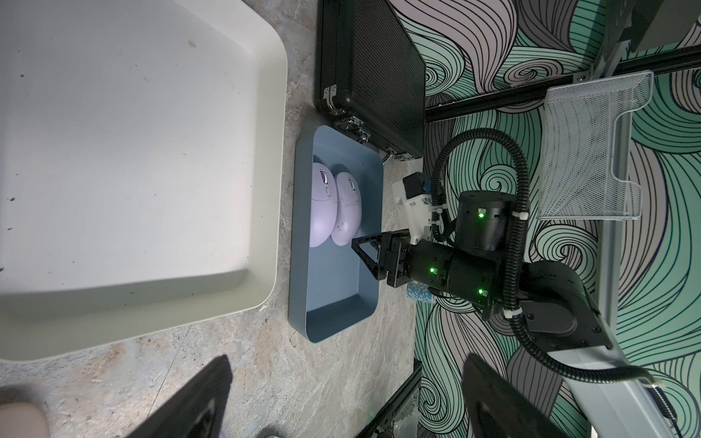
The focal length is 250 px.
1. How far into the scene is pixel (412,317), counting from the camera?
The depth is 698 millimeters.
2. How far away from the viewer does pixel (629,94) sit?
I'd say 495 millimeters.
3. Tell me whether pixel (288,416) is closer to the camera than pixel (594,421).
No
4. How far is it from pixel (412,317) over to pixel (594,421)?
I'd say 460 millimeters.
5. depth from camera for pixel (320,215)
About 328 millimeters from the camera.
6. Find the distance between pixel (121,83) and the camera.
It's 188 millimeters away.
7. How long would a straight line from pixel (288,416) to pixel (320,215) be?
Close to 265 millimeters.
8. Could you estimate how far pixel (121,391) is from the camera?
It's about 196 millimeters away.
